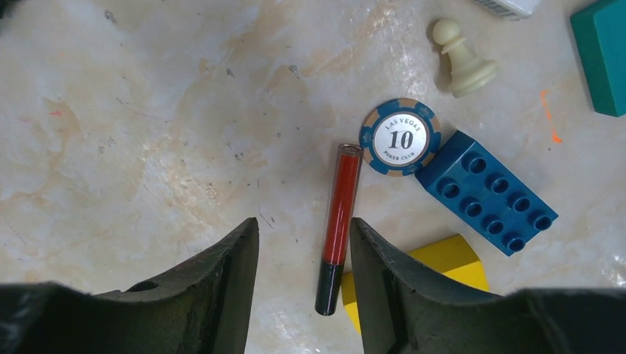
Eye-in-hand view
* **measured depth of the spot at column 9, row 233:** 184 millimeters
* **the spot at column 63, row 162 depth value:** 167 millimeters
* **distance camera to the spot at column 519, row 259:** 190 millimeters
